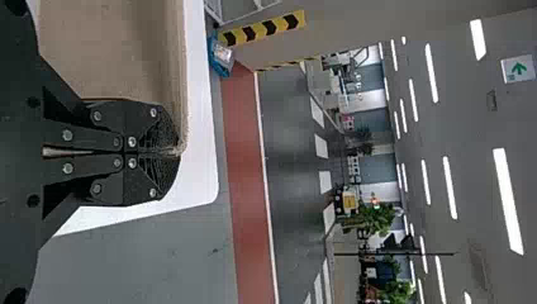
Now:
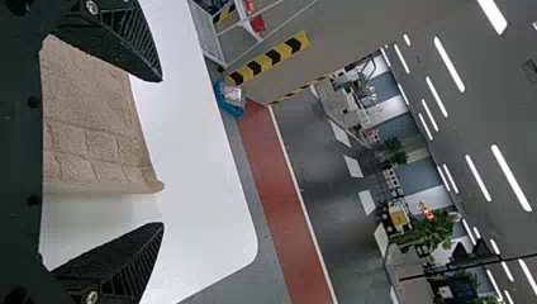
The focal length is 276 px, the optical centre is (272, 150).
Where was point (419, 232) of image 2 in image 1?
[363, 218]
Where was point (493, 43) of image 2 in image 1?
[470, 67]
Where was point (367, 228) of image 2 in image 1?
[319, 205]
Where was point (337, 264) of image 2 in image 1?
[282, 229]
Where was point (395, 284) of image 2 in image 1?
[330, 257]
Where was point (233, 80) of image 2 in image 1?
[226, 40]
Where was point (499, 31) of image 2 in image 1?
[478, 57]
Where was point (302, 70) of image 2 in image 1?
[293, 46]
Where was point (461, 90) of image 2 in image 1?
[435, 101]
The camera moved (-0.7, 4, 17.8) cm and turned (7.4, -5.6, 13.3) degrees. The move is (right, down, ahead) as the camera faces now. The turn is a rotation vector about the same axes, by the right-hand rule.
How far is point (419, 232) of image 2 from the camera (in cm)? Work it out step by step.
In image 1: (363, 218)
Lens distortion: small
With the camera's turn undone = (363, 218) rotated by (-7.4, 5.6, -13.3) degrees = (417, 232)
Disparity in x = 417 - 419 = -2 px, too small to triangulate
Depth by eye ≈ 758.5 cm
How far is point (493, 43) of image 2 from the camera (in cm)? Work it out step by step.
In image 1: (470, 67)
Lens distortion: small
With the camera's turn undone = (470, 67) rotated by (-7.4, 5.6, -13.3) degrees = (482, 52)
Disparity in x = 482 - 493 = -11 px
Pixels from centre = 482 - 272 = 210 px
Depth = (focal length × move right - pixels from centre × move ahead) / disparity = (276 × (-0.7) - 210 × 17.8) / (-11) = (-193.2 - 3738) / (-11) = -3931.2 / (-11) = 357.4 cm
